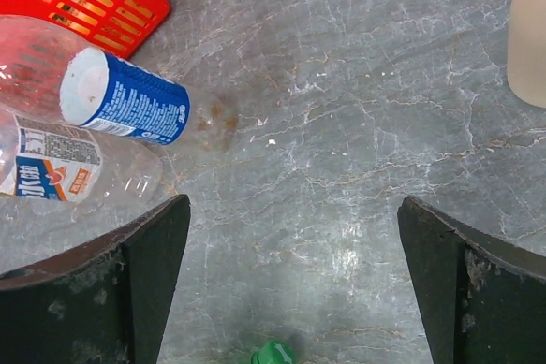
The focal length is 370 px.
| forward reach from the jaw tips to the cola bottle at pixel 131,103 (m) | 0.120 |
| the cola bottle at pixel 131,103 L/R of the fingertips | left |
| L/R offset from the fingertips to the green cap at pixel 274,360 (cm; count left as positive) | 1.5 |
